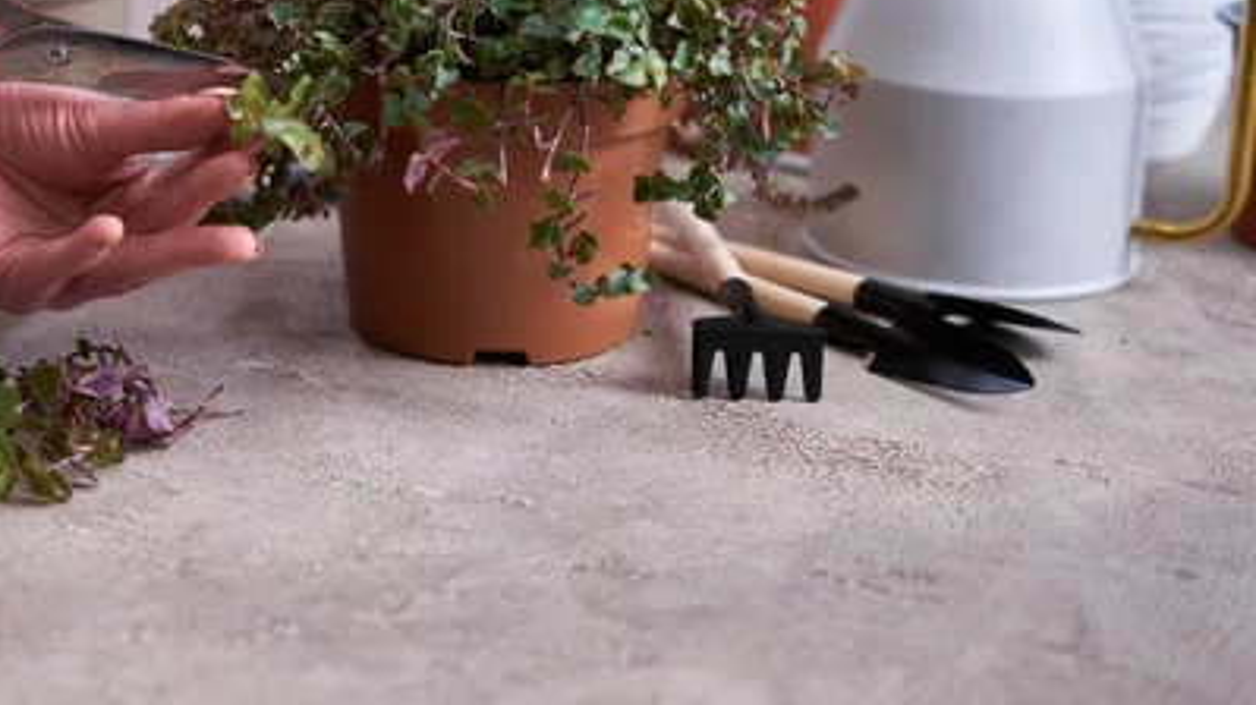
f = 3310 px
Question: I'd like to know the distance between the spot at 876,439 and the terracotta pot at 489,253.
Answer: Around 0.145 meters, point to point.

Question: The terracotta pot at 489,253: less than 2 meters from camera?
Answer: Yes.

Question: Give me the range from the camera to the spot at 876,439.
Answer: Close to 1.089 meters.

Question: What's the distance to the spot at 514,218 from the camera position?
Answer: 1.131 meters or so.

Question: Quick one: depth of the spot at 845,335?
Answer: That's 1.165 meters.

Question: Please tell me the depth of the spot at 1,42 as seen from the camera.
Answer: Looks like 1.101 meters.

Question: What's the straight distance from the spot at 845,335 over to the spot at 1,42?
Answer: Just about 0.315 meters.

